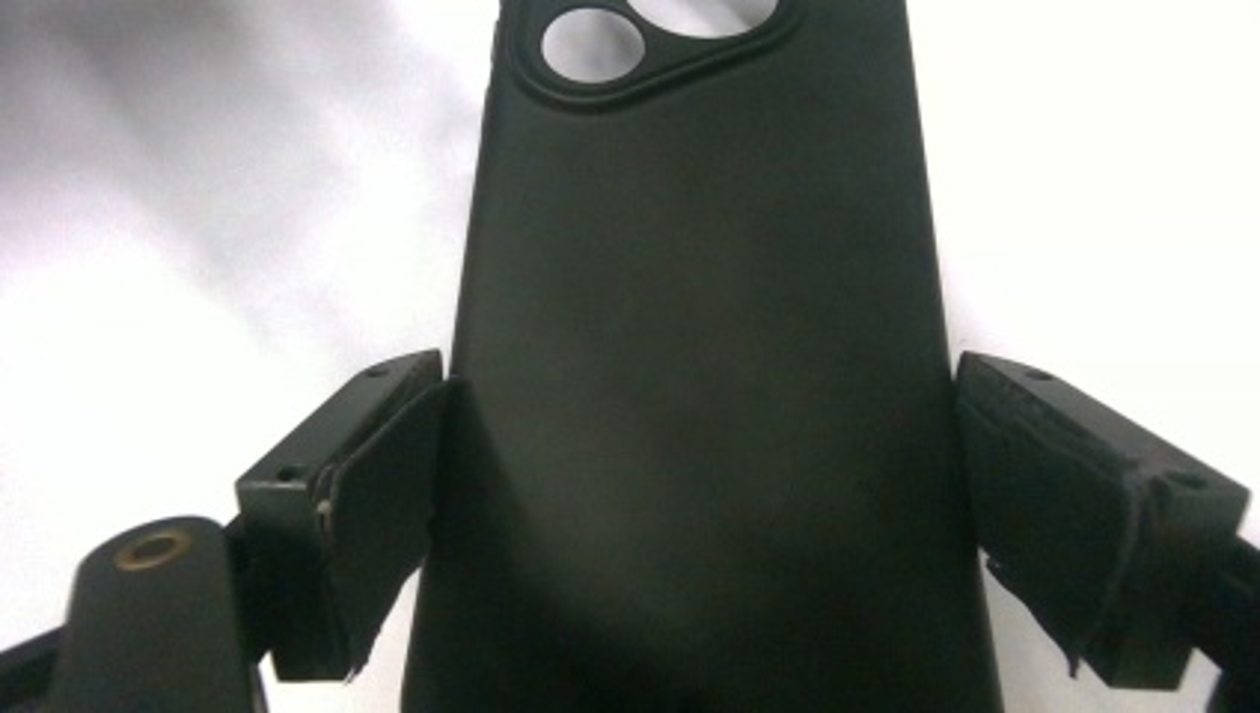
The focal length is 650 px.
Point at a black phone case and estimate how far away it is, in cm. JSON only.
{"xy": [702, 557], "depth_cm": 8.6}
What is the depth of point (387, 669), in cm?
10.2
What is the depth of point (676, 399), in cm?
9.3
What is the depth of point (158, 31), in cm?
16.0
